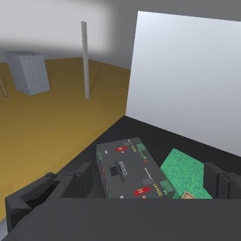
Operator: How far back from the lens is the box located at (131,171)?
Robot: The box located at (131,171) sits about 361mm away.
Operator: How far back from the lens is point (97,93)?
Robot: Point (97,93) sits about 2583mm away.
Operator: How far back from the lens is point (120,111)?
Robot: Point (120,111) sits about 2064mm away.
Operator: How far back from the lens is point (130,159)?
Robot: Point (130,159) sits about 395mm away.
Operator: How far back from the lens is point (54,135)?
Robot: Point (54,135) sits about 1494mm away.
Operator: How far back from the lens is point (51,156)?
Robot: Point (51,156) sits about 1259mm away.
